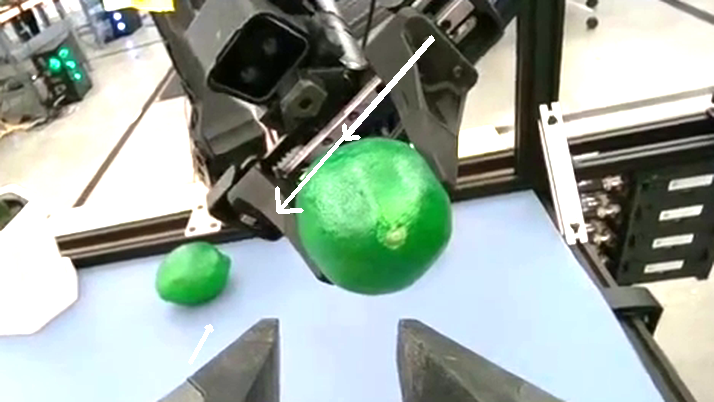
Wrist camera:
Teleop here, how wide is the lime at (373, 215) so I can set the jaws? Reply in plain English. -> Around 59 mm, I'd say.
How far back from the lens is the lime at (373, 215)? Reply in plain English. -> Its depth is about 183 mm.
